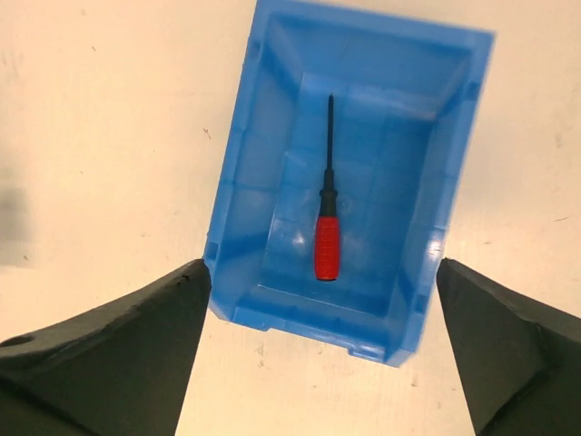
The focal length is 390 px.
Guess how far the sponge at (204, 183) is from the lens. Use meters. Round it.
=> No sponge visible.
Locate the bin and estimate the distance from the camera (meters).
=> (242, 182), 0.28 meters
